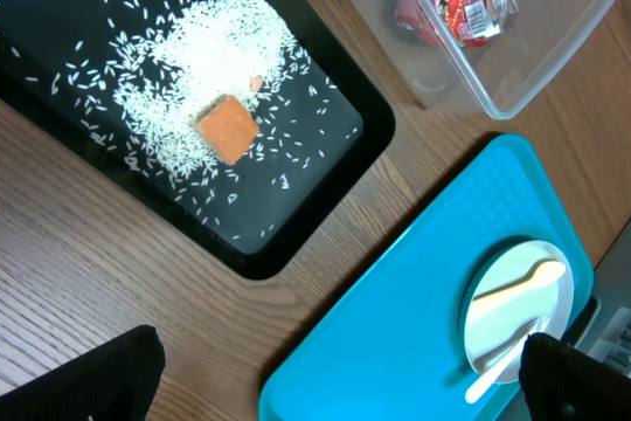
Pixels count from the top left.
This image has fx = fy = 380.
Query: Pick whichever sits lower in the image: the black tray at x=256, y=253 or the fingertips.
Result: In the image, the fingertips appear lower than the black tray at x=256, y=253.
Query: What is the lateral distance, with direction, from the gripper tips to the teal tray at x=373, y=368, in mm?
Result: Roughly 34 mm to the right.
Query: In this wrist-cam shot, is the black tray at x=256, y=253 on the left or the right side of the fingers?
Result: Left for the black tray at x=256, y=253.
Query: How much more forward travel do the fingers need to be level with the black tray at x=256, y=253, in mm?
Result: I'd say 214 mm.
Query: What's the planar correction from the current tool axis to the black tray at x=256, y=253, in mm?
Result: The gripper should go 76 mm to the left and 108 mm down.
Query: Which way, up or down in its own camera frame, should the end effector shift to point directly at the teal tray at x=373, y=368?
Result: Move down in the image.
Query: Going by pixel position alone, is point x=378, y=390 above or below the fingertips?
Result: Point x=378, y=390 appears below the fingertips in the shot.
